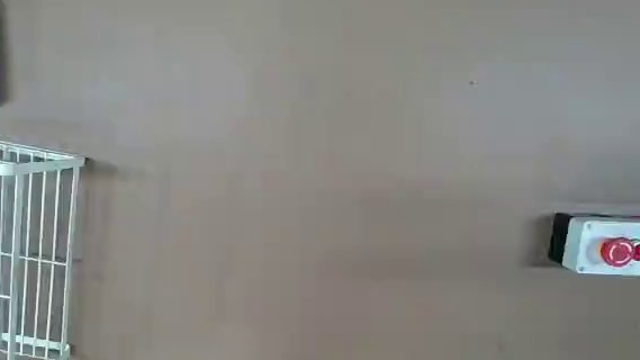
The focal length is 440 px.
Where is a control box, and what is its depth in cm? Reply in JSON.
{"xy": [595, 243], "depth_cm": 56.3}
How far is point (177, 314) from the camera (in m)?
0.666
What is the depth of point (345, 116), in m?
0.600
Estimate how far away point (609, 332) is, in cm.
66.1
